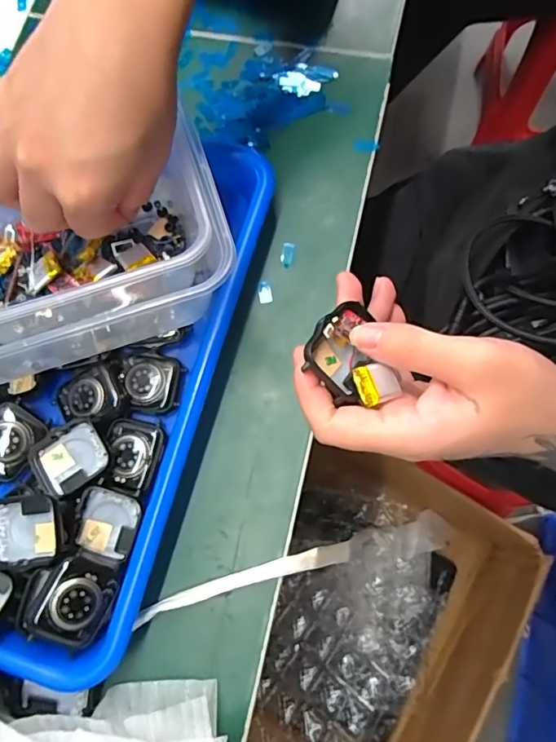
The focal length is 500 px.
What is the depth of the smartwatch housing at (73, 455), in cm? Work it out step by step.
Edges: (36, 479), (100, 437)
Physical size ≈ 4.5 cm
Apparent size = √((100 − 36)² + (479 − 437)²) = 77 px
Distance from the camera = focal length × physical size / apparent size = 500 × 4.5 / 77 = 29.2 cm
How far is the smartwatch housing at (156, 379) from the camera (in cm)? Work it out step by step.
Edges: (121, 372), (183, 372)
Physical size ≈ 3.9 cm
Apparent size = 183 − 121 = 62 px
Distance from the camera = focal length × physical size / apparent size = 500 × 3.9 / 62 = 31.5 cm
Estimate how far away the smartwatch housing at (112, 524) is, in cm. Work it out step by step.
Edges: (118, 492), (99, 556)
Physical size ≈ 3.8 cm
Apparent size = √((118 − 99)² + (556 − 492)²) = 67 px
Distance from the camera = focal length × physical size / apparent size = 500 × 3.8 / 67 = 28.4 cm
